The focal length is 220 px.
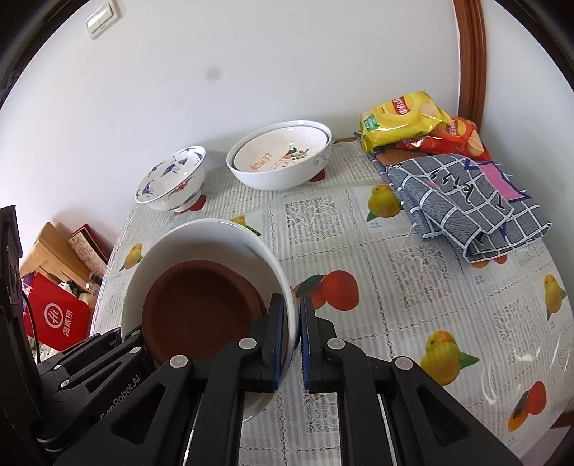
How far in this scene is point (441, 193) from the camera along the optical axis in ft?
0.773

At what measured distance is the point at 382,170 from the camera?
354mm

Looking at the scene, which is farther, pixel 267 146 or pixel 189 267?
pixel 267 146

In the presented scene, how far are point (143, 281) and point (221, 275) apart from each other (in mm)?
66

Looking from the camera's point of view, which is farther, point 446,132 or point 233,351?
point 446,132

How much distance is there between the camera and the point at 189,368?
0.063 meters

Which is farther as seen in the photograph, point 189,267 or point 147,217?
point 147,217

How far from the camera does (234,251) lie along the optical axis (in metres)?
0.136

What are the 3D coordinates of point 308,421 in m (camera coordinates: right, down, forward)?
(0.017, 0.180, 0.172)

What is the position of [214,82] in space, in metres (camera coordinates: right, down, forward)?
(-0.160, -0.338, 0.350)

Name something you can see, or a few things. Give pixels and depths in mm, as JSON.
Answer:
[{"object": "folded grey checked cloth", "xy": [463, 204], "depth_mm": 243}, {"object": "yellow crisp packet", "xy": [402, 120], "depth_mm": 319}]

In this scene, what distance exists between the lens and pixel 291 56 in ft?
1.074

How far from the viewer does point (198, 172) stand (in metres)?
0.375

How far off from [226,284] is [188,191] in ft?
1.054

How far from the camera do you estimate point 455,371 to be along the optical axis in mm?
160

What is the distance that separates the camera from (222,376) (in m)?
0.059

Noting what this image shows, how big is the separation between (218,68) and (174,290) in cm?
44.8

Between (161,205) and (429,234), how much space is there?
444mm
